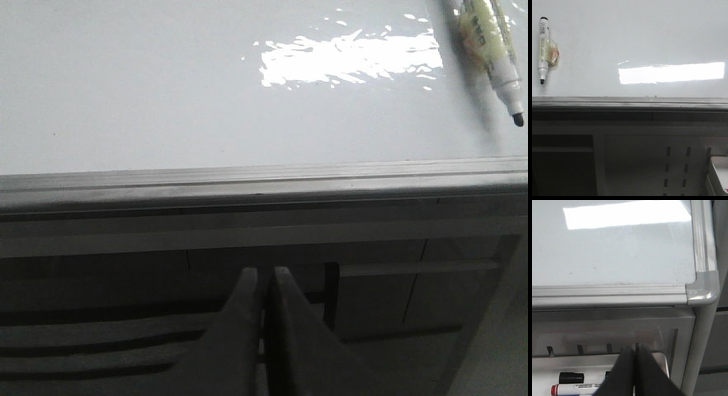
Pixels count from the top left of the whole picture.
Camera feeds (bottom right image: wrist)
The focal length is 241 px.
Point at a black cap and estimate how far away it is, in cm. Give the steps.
Location: (571, 377)
Edges: (559, 378), (583, 378)
Size in pixels = 583 − 559 = 24 px
Real size ≈ 3.2 cm
Depth = focal length × real size ÷ size in pixels = 241 × 3.2 ÷ 24 = 32.1 cm
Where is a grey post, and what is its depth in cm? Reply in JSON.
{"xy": [702, 333], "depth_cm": 29.8}
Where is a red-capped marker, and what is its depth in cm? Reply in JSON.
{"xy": [574, 389], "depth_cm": 31.3}
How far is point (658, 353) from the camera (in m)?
0.35
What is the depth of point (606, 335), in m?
0.31
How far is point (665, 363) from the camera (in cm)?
34.5
